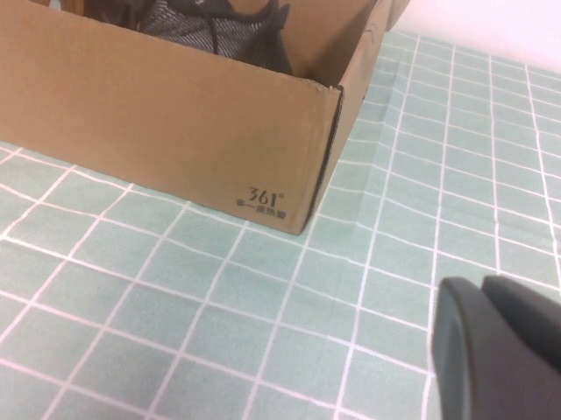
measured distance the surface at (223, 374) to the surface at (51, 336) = 104 mm.
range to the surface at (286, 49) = 505 mm.
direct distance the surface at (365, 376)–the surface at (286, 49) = 318 mm.
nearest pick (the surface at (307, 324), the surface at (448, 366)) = The surface at (448, 366).
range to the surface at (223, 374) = 312 mm.
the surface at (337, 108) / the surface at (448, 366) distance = 242 mm.
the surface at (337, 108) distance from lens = 329 mm.
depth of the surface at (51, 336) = 316 mm.
